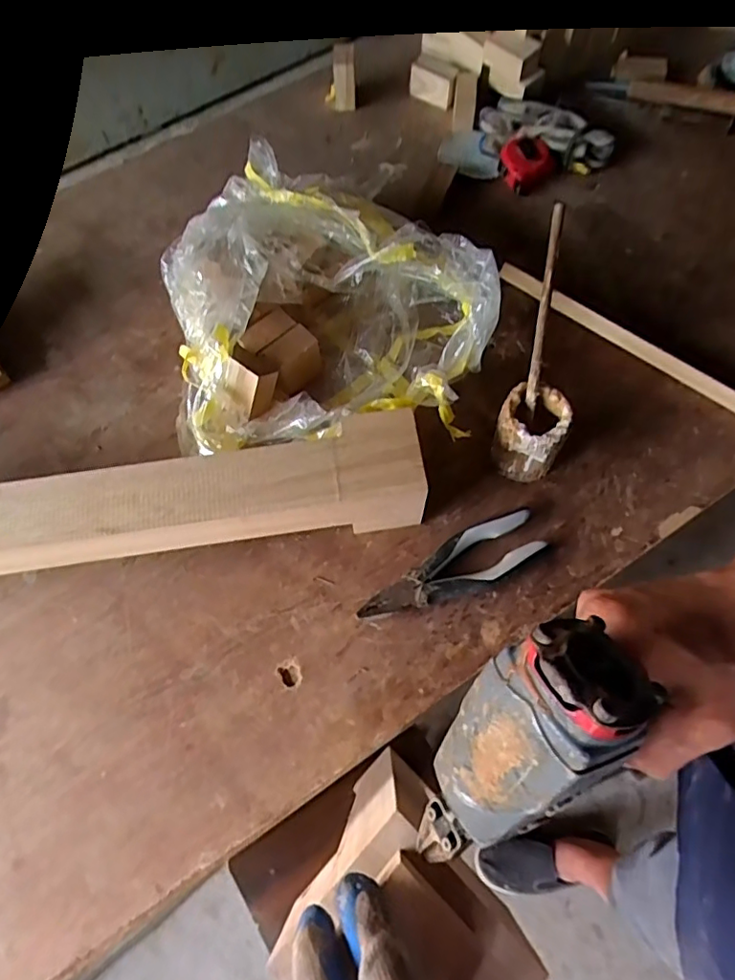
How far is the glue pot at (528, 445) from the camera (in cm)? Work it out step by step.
Edges: (548, 386), (510, 480)
Actual size across the view ≈ 10.1 cm
Apparent size = √((548 - 510)² + (480 - 386)²) = 101 px
Focal length ≈ 560 px
Depth = focal length × actual size / apparent size = 560 × 10.1 / 101 = 56.0 cm
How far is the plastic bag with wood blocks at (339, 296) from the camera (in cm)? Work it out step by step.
Edges: (163, 284), (500, 284)
Actual size across the view ≈ 37.1 cm
Apparent size = 500 - 163 = 337 px
Depth = focal length × actual size / apparent size = 560 × 37.1 / 337 = 61.6 cm
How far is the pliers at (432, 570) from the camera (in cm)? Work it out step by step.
Edges: (360, 608), (528, 521)
Actual size across the view ≈ 18.5 cm
Apparent size = √((528 - 360)² + (608 - 521)²) = 189 px
Depth = focal length × actual size / apparent size = 560 × 18.5 / 189 = 54.8 cm
